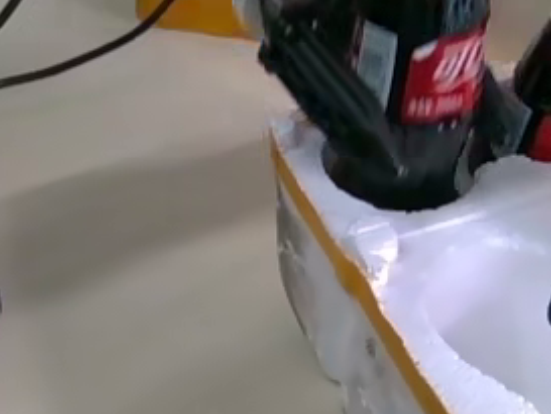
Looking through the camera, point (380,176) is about 12.8 inches away.
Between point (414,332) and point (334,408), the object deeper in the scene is point (334,408).
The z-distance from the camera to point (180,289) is 16.4 inches.
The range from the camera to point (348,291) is 12.2 inches.
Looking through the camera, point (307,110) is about 12.7 inches away.
